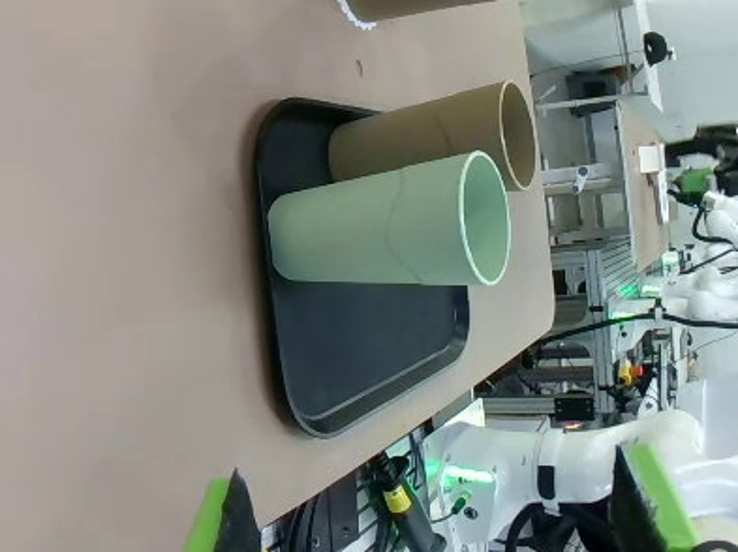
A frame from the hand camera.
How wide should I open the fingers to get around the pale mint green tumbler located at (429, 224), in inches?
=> 2.9
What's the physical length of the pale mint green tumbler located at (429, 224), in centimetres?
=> 17.0
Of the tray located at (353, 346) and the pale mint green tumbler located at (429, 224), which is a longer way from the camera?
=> tray
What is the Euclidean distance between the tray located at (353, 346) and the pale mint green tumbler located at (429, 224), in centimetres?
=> 20.5
